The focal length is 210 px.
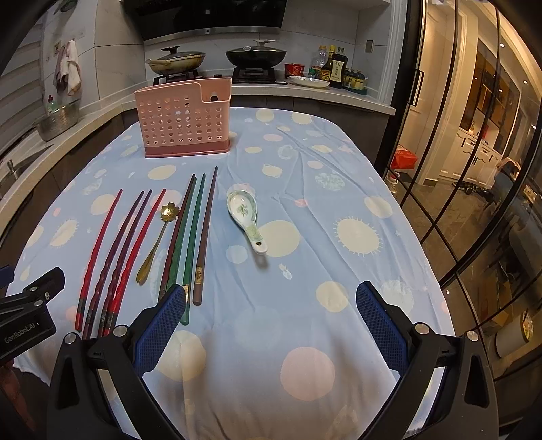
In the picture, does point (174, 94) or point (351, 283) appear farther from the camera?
point (174, 94)

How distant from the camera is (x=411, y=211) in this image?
1524mm

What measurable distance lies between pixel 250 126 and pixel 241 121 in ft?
0.179

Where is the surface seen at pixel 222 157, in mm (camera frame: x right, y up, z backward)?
(-92, 129, -366)

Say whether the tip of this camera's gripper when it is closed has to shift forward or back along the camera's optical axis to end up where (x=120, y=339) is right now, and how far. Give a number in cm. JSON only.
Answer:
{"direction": "back", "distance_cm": 7.3}

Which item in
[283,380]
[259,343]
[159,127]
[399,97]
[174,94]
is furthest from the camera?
[399,97]

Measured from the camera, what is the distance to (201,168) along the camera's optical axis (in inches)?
13.24

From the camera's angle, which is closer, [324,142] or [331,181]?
[331,181]

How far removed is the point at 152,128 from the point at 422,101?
2.264m

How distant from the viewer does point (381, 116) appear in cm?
84.4

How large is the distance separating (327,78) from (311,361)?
135.5 centimetres

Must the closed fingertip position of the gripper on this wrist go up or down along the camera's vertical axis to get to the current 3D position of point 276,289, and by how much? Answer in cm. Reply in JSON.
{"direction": "down", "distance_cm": 2.3}

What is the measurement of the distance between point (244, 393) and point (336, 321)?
10.4cm

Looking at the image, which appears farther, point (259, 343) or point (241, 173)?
point (241, 173)

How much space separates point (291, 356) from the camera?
15.1 centimetres

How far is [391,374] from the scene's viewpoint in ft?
0.438

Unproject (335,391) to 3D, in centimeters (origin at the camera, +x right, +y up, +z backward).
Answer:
(5.2, -13.4, -12.8)

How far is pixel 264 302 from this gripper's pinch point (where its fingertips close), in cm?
6.5

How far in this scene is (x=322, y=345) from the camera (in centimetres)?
15.8

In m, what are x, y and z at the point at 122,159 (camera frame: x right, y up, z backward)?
(-0.327, 0.148, -0.356)

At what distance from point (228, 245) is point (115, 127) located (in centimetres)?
90.5

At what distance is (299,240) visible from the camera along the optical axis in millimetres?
242

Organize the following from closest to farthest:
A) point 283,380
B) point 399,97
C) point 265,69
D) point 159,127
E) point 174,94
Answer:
point 283,380 < point 174,94 < point 159,127 < point 399,97 < point 265,69

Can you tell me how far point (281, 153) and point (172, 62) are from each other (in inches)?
35.27

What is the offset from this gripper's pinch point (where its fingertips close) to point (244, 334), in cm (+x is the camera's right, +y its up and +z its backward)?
(-2.5, -5.4, -3.3)

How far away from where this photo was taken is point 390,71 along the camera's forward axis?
0.721m

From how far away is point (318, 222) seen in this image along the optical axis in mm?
265
